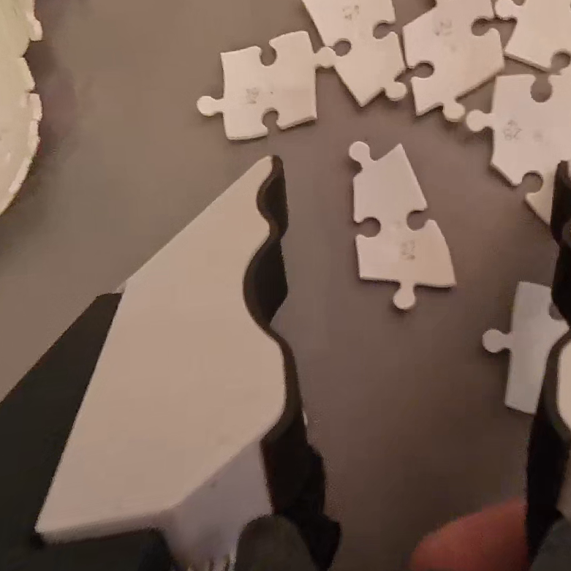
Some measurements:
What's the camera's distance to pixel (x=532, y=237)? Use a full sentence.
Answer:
Looking through the camera, pixel (x=532, y=237) is about 0.142 m away.
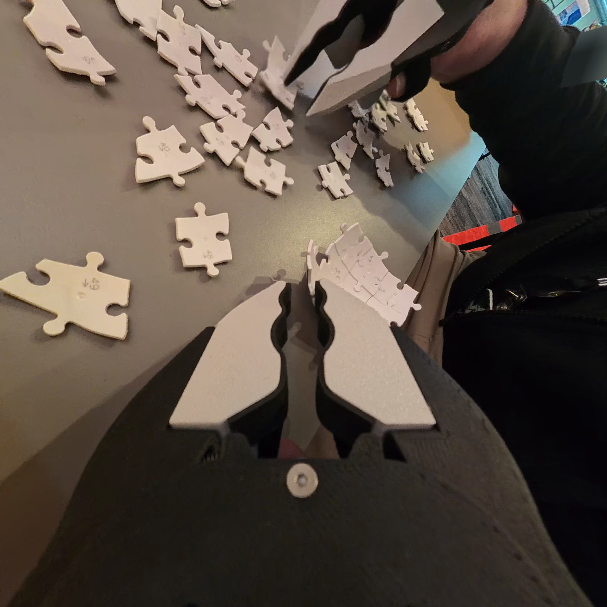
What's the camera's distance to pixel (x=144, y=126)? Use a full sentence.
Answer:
Looking through the camera, pixel (x=144, y=126) is about 0.132 m away.
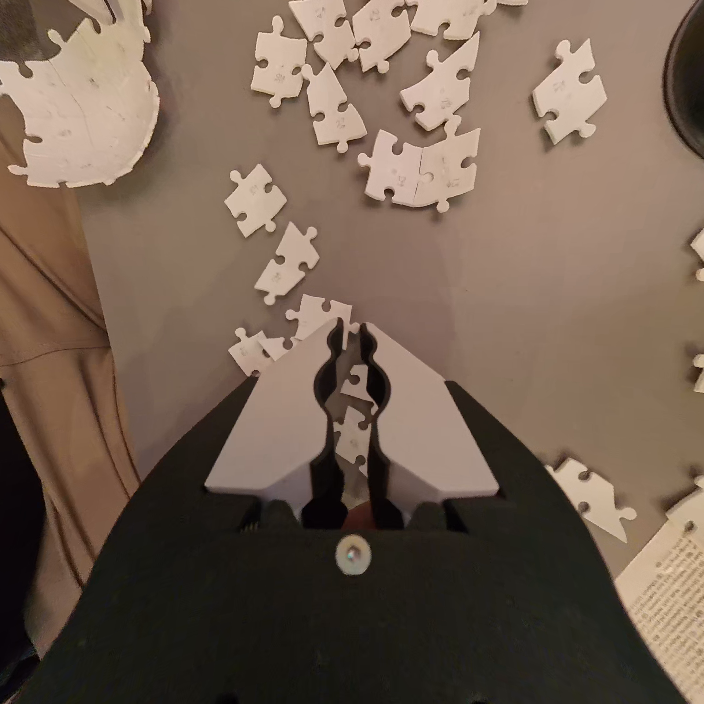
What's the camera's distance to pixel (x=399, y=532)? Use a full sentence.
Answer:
Looking through the camera, pixel (x=399, y=532) is about 0.053 m away.
